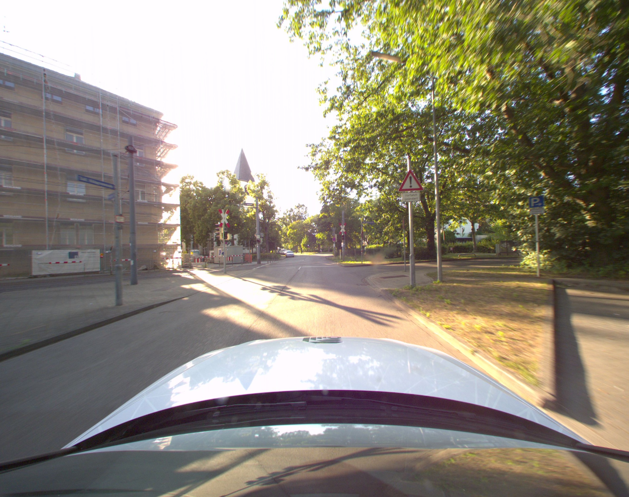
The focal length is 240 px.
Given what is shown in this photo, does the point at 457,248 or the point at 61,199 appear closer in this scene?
the point at 61,199

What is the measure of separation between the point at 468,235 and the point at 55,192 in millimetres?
67380

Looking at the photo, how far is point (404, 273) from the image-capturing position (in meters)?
12.3

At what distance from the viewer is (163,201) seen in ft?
75.0

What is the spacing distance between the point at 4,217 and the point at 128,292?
1542cm

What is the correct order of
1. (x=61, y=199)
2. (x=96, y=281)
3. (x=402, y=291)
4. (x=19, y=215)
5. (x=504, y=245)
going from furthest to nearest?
(x=504, y=245), (x=61, y=199), (x=19, y=215), (x=96, y=281), (x=402, y=291)

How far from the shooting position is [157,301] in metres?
7.65

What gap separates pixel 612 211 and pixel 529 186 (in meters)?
2.50

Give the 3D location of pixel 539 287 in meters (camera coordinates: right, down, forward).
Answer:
(6.56, 1.18, 7.01)

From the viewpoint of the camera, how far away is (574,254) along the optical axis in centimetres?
852

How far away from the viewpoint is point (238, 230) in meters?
42.2

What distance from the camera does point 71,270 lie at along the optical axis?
1786cm

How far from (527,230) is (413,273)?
194 inches

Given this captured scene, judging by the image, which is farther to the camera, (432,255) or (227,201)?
(227,201)

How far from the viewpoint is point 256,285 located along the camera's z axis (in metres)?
10.9

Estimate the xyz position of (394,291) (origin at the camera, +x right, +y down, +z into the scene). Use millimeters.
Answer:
(2459, 1426, 7660)

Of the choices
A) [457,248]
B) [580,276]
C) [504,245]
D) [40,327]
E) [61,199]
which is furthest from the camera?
[457,248]

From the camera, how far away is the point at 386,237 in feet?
83.6

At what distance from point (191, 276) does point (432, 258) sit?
60.9ft

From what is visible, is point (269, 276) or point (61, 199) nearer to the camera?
point (269, 276)

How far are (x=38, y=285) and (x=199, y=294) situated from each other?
10587 millimetres

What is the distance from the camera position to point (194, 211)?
47489 millimetres

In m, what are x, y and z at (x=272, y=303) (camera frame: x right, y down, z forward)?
(-1.35, 1.65, 6.93)
